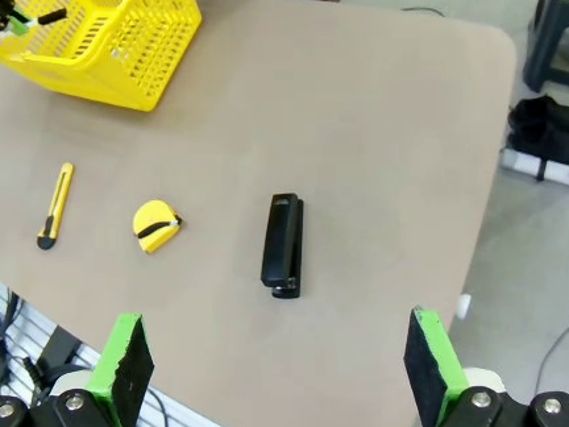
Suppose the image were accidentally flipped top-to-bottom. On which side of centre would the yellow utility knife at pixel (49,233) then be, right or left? left
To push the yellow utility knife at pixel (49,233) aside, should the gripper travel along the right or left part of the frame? left
